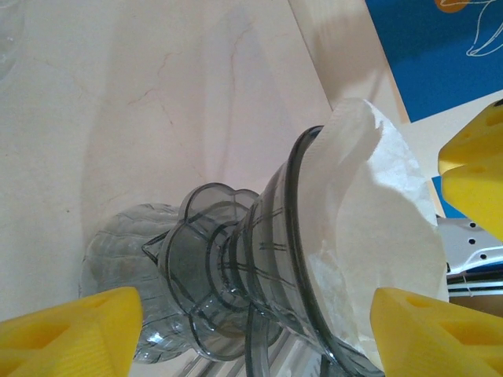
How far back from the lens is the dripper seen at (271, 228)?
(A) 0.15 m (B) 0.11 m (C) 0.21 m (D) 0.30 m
B
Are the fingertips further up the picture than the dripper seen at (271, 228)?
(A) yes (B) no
B
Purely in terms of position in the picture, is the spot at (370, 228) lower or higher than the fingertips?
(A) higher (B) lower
A
